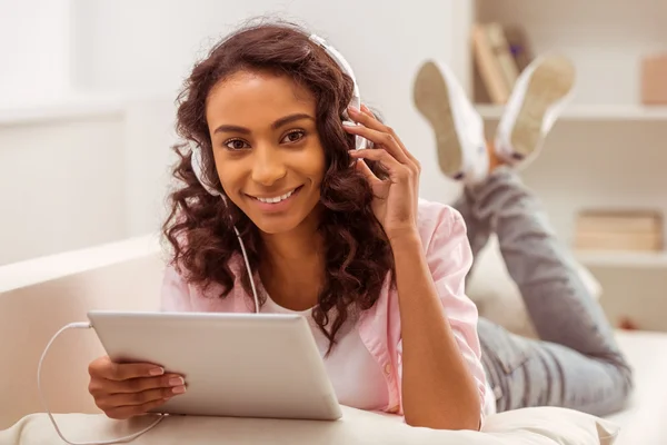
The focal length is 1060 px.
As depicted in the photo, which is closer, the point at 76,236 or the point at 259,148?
the point at 259,148

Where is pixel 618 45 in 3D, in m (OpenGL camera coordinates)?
(0.91, 0.57, -3.39)

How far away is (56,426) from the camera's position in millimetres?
1179

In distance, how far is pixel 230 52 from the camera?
4.37 feet

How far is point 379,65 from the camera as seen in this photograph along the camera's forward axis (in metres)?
3.31

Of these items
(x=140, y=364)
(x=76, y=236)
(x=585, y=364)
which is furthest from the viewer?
(x=76, y=236)

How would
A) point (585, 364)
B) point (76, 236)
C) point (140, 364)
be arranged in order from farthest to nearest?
1. point (76, 236)
2. point (585, 364)
3. point (140, 364)

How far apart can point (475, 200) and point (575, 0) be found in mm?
1402

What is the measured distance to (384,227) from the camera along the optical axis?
1.31 metres

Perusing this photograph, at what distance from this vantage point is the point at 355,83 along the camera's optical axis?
135 cm

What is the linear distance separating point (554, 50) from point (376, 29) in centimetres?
60

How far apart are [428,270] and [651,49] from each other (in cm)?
234

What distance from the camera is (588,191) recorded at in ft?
11.5

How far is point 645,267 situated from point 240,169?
7.94ft

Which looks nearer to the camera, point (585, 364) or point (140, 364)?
point (140, 364)

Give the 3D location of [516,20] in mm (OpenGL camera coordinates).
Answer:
(599, 661, -3484)

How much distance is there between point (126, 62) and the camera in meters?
3.55

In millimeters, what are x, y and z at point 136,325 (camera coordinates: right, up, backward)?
(-201, -105, -1083)

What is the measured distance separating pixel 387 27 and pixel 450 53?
0.76 ft

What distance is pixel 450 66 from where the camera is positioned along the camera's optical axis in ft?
10.5

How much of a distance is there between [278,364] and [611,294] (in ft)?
8.60

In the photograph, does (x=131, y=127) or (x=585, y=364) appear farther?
(x=131, y=127)

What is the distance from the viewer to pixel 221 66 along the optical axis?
1328 millimetres
